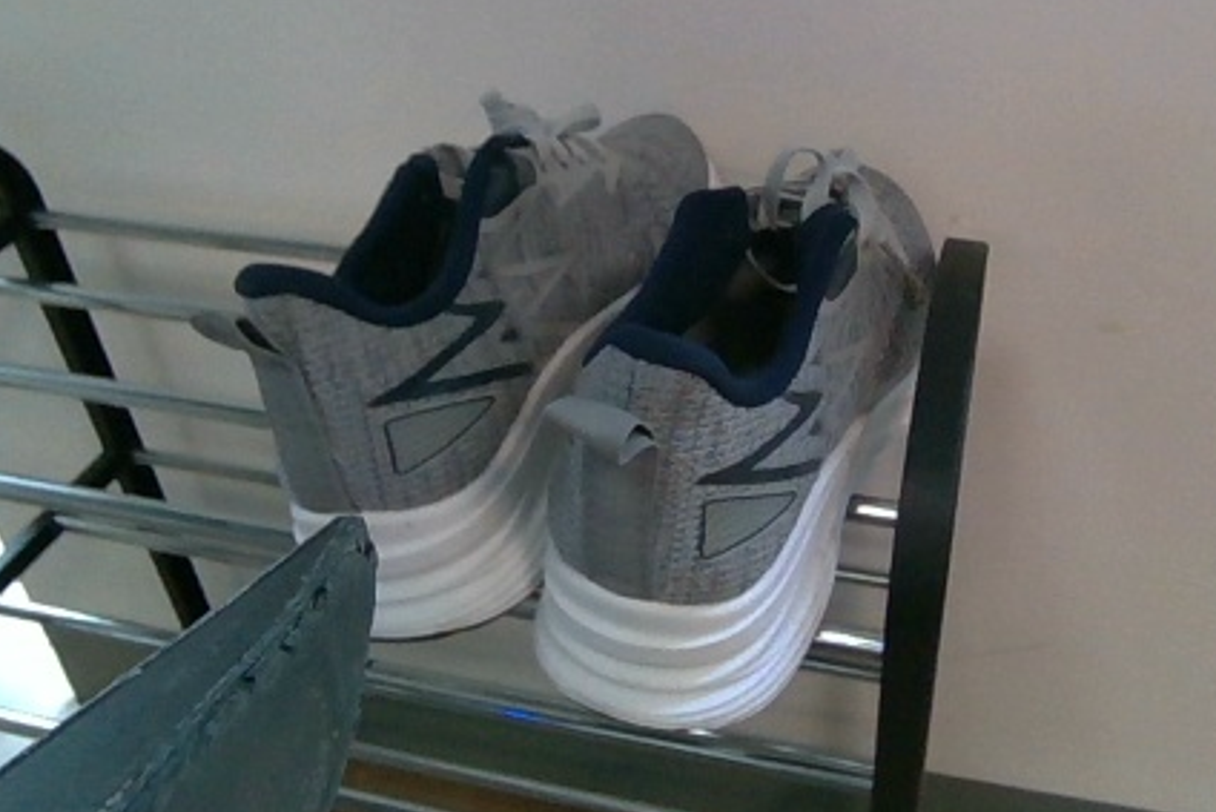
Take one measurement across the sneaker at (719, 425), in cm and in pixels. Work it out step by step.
Real size ≈ 19.5 cm
Endpoints: (608, 714), (825, 155)
Size in pixels = √((825 - 608)² + (714 - 155)²) = 600 px
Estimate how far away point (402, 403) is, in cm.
30.6
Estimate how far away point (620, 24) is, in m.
0.51
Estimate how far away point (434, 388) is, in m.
0.31
